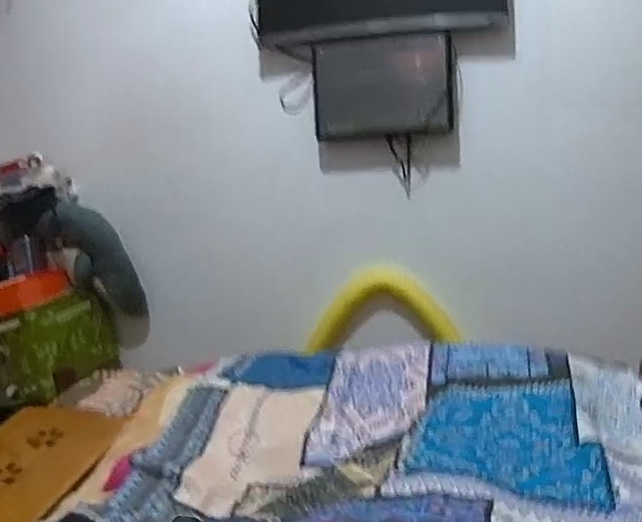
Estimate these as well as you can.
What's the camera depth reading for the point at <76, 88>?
Roughly 1.87 m.
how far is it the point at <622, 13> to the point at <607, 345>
Around 1.05 m, point to point.
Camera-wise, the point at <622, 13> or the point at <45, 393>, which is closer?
Closer: the point at <622, 13>
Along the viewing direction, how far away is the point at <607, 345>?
Estimated at 1.54 m.
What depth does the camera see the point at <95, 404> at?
Its depth is about 1.15 m.
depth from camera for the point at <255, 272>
About 1.81 m from the camera.
